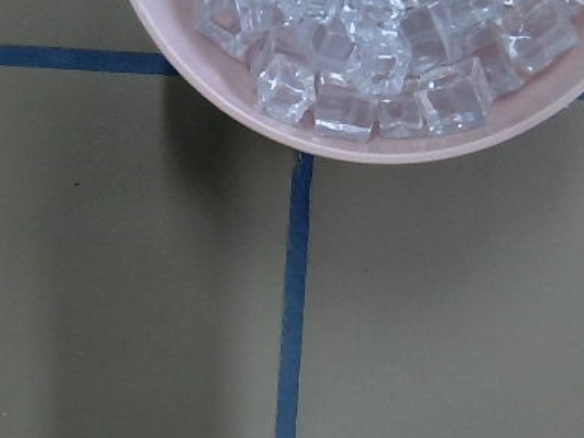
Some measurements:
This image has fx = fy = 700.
<question>How far are the surface at 175,209 and the surface at 464,247 from each other?</question>
<answer>5.6 in</answer>
<question>Determine whether the surface at 175,209 or the surface at 379,90 is closer to the camera.</question>
<answer>the surface at 379,90</answer>
<question>Which would the camera see as farther away: the surface at 298,105 or the surface at 464,247?</question>
<answer>the surface at 464,247</answer>
<question>Nearer to camera: the surface at 378,237, or the surface at 417,111?</question>
<answer>the surface at 417,111</answer>
